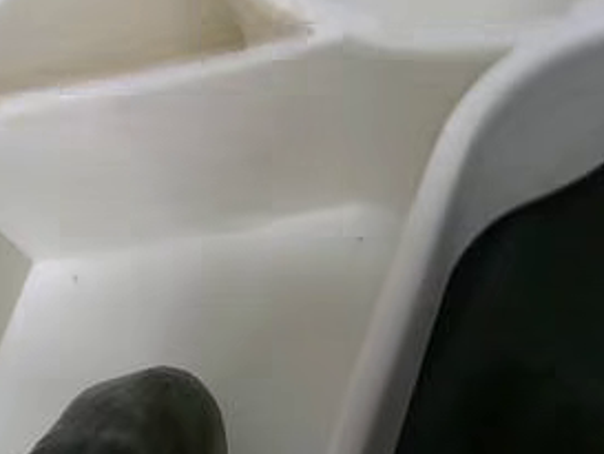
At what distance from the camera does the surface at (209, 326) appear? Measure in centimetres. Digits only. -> 12
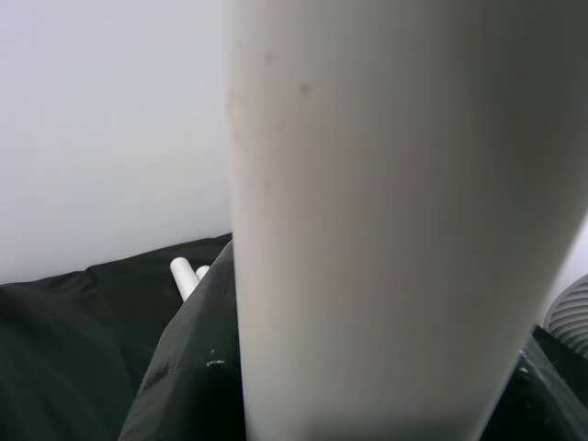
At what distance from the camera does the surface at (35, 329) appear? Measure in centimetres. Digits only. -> 39
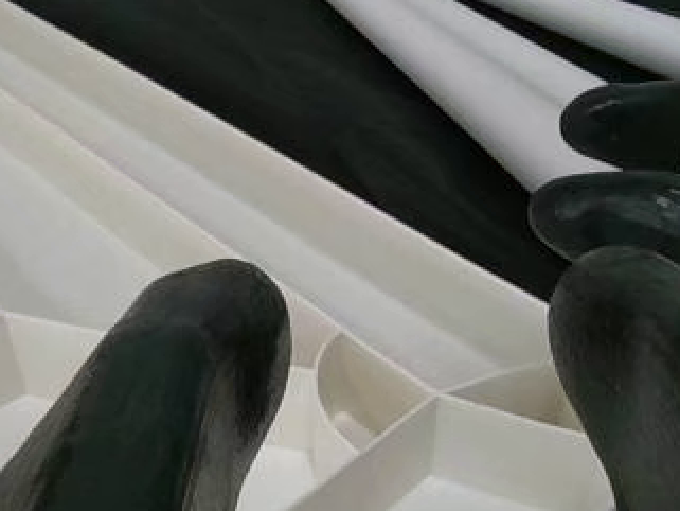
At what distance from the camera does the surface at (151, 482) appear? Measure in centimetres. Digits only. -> 6
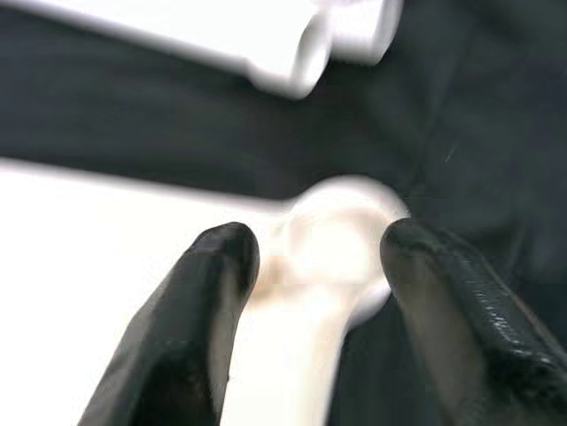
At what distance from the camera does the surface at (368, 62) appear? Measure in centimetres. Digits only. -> 21
